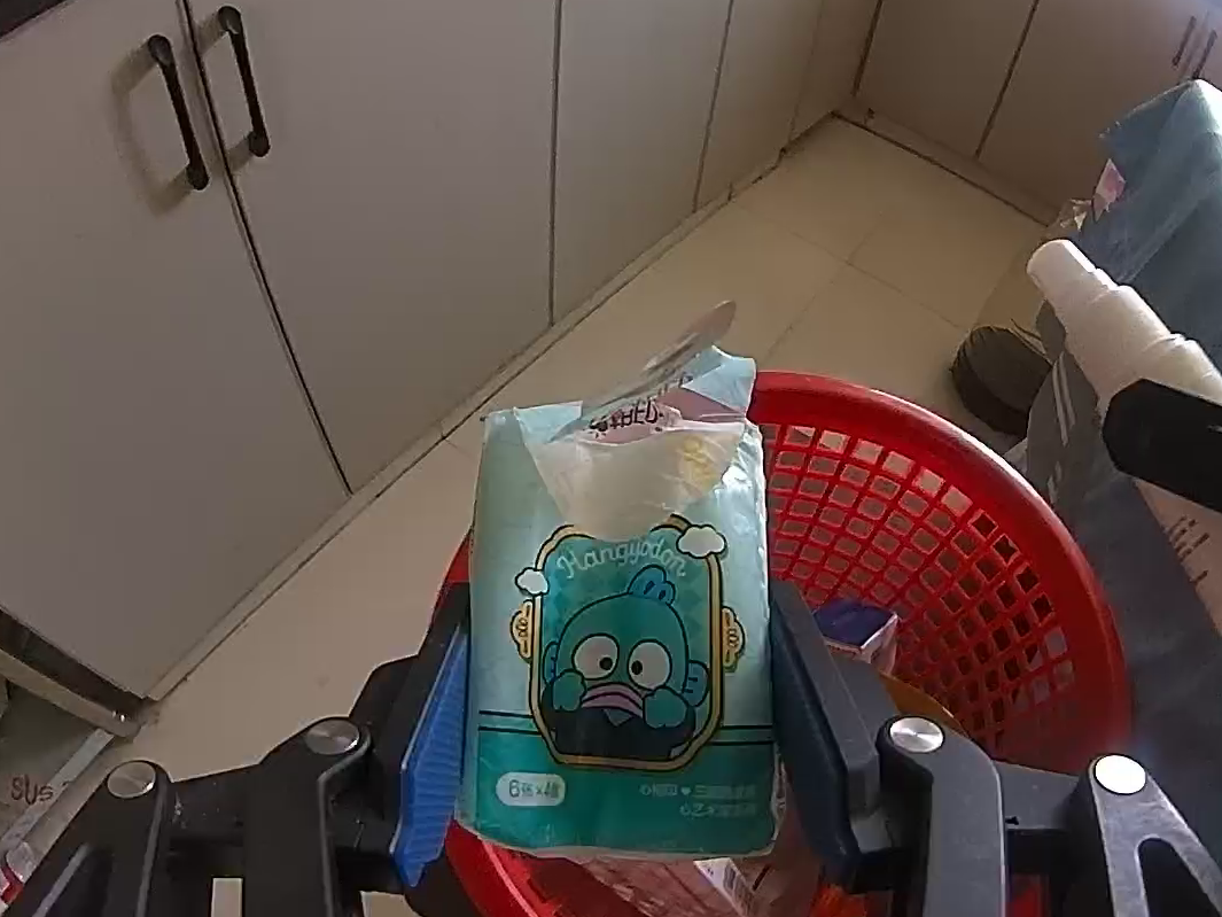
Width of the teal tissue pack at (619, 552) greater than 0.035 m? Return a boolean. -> True
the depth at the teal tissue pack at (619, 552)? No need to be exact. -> It's roughly 4 in from the lens.
